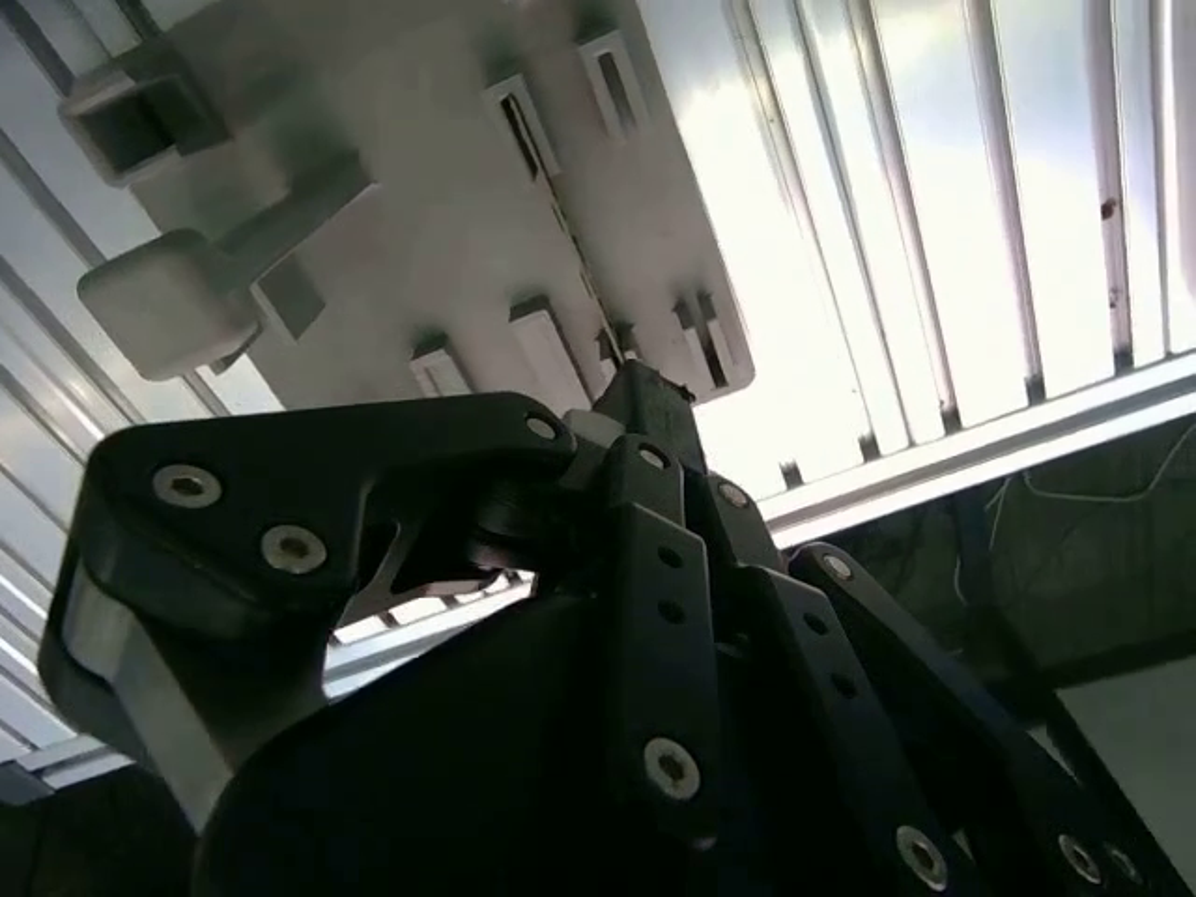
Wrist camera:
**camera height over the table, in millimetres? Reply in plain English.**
The camera is 301 millimetres above the table.

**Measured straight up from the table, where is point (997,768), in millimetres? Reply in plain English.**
Measured up from the table, point (997,768) is at 248 millimetres.

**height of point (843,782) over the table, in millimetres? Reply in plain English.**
Measured up from the table, point (843,782) is at 259 millimetres.

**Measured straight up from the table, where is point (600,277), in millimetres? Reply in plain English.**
Measured up from the table, point (600,277) is at 0 millimetres.

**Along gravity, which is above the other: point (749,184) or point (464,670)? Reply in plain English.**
The one that's higher is point (464,670).

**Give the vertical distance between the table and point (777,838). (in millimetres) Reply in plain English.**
Point (777,838) is 262 millimetres above the table.

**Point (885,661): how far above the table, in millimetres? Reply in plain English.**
Point (885,661) is 229 millimetres above the table.

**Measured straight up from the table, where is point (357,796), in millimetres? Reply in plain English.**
Measured up from the table, point (357,796) is at 266 millimetres.

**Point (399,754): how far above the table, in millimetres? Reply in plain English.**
Point (399,754) is 261 millimetres above the table.

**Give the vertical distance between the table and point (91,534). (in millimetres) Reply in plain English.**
Point (91,534) is 243 millimetres above the table.

